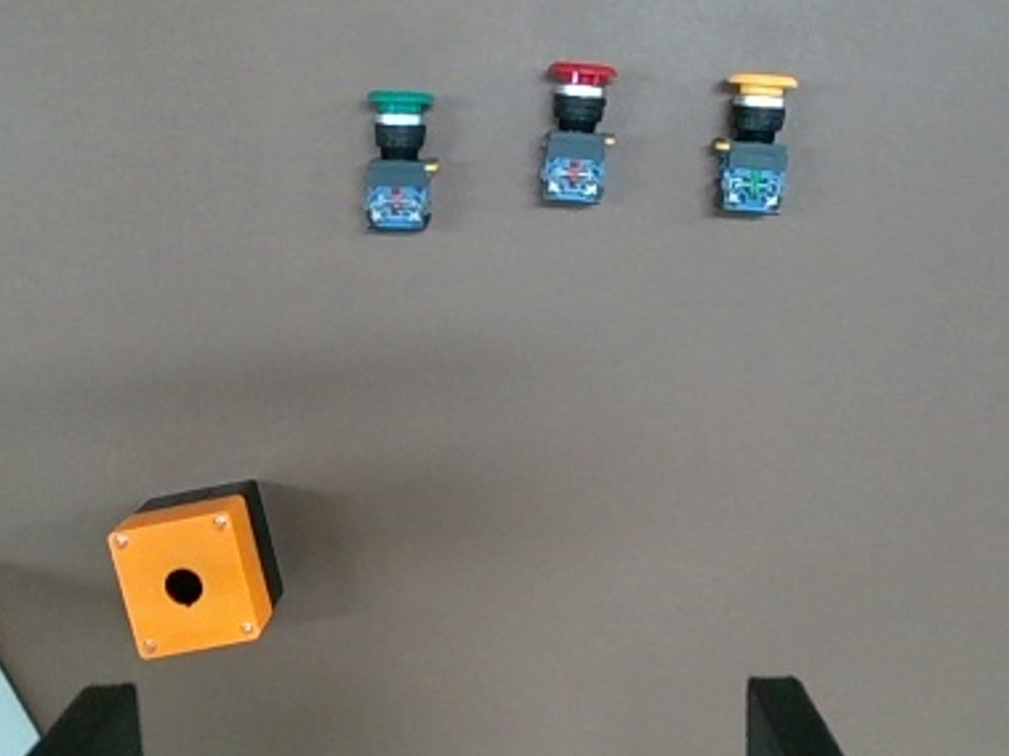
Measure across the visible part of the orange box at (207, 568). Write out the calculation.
Physical size ≈ 8.8 cm
Endpoints: (120, 586), (274, 555)
Apparent size = √((274 - 120)² + (586 - 555)²) = 157 px
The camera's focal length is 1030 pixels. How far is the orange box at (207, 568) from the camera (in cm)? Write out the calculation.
Depth = focal length × physical size / apparent size = 1030 × 8.8 / 157 = 57.7 cm
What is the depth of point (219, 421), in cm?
63.4
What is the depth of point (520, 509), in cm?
64.0
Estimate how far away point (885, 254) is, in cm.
61.3
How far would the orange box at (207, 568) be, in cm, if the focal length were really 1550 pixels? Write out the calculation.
Depth = focal length × physical size / apparent size = 1550 × 8.8 / 157 = 86.9 cm
